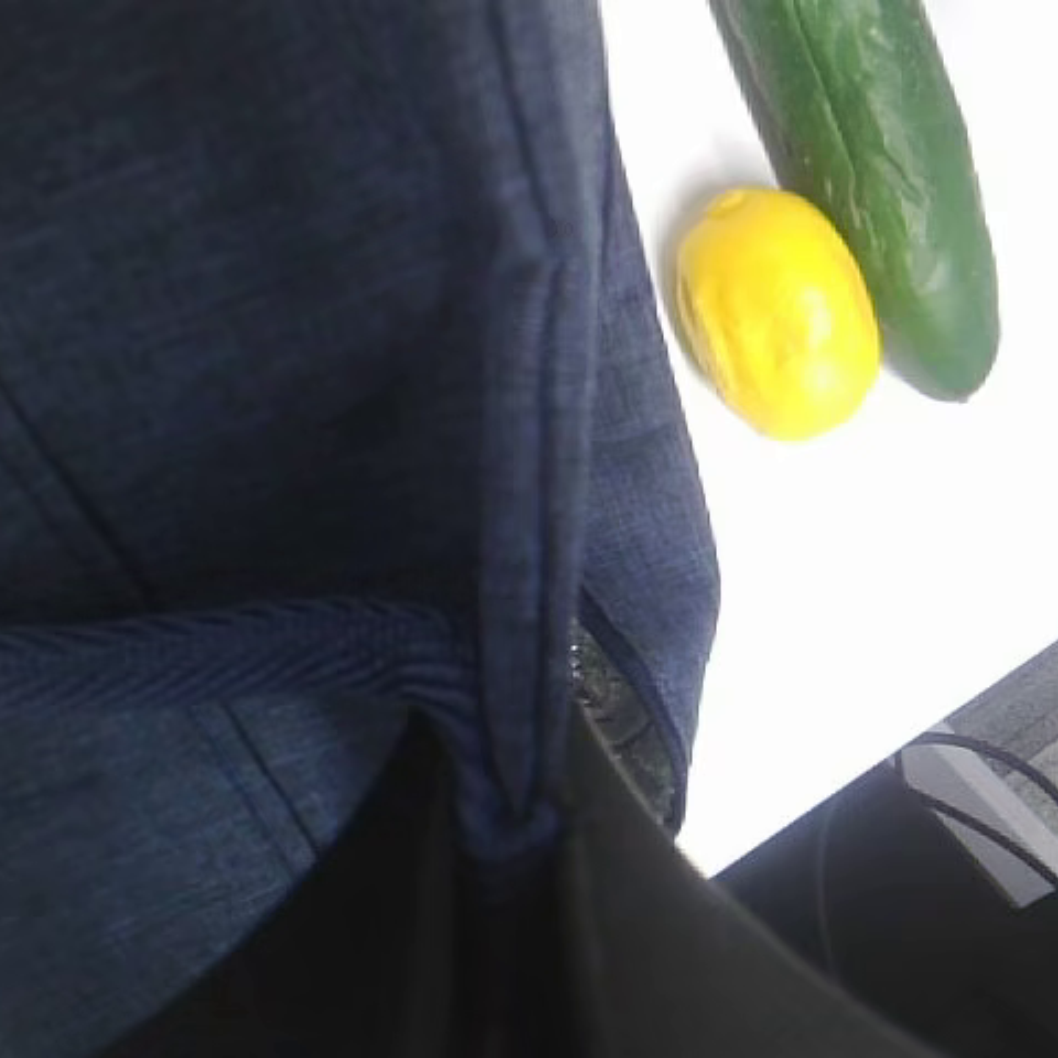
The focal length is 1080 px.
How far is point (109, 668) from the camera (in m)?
0.158
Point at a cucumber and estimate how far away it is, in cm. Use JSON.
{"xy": [843, 78], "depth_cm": 28.4}
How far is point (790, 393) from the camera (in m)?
0.298
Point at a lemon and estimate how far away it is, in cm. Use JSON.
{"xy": [774, 298], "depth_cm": 29.0}
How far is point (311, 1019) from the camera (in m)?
0.065
